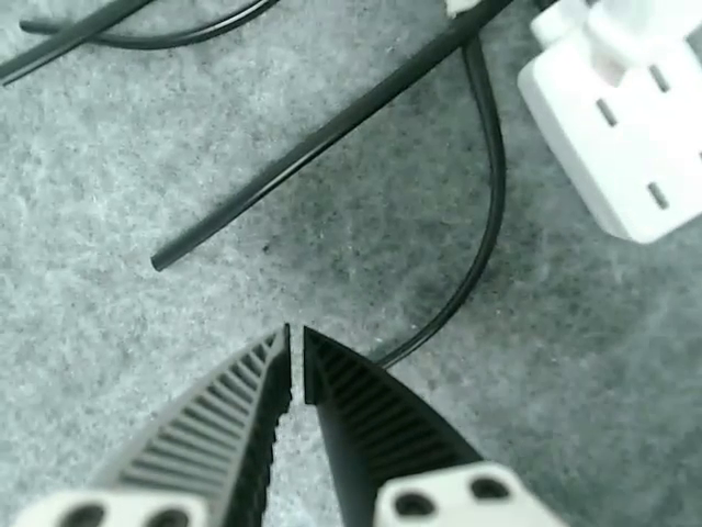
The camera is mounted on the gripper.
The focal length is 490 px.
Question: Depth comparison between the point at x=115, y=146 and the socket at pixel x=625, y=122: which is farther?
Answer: The point at x=115, y=146, it's more distant.

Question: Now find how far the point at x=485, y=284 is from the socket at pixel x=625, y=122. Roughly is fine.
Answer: Just about 5 cm.

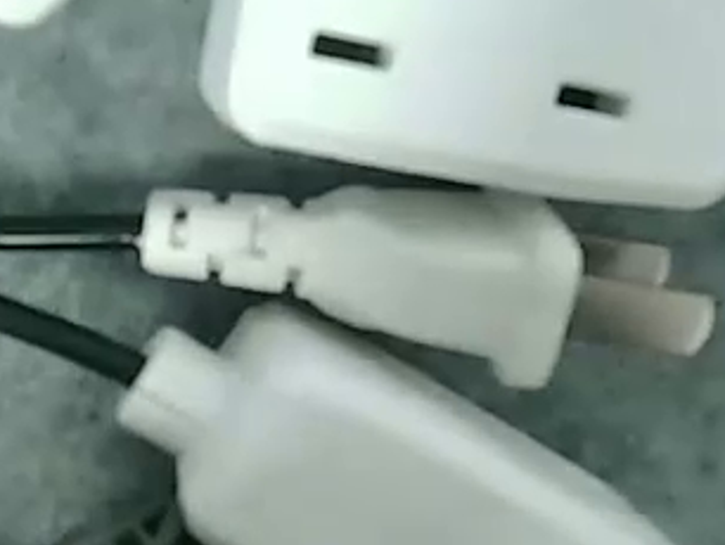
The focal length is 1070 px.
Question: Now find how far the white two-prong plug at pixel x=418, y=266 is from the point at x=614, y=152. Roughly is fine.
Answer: Just about 2 cm.

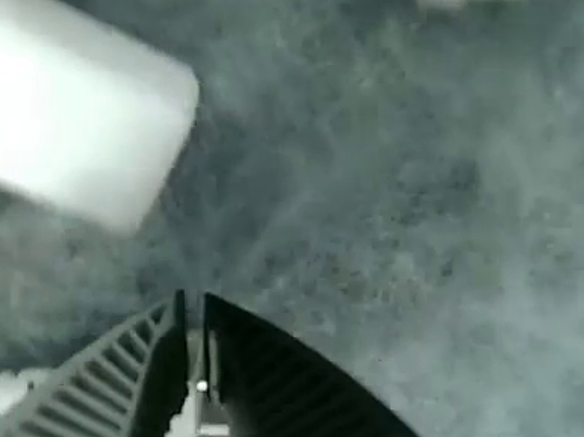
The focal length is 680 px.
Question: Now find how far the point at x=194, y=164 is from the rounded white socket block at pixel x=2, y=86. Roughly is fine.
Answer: Just about 4 cm.

